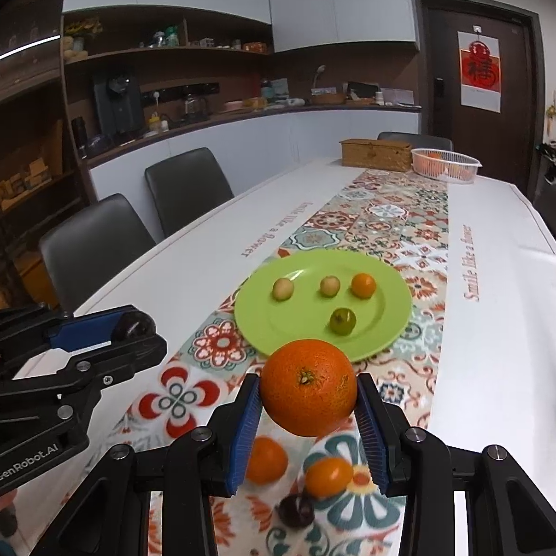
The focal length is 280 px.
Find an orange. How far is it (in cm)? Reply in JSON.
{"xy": [309, 386], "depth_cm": 10.0}
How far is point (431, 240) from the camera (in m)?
0.479
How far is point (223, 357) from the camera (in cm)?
30.5
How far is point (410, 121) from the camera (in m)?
1.483
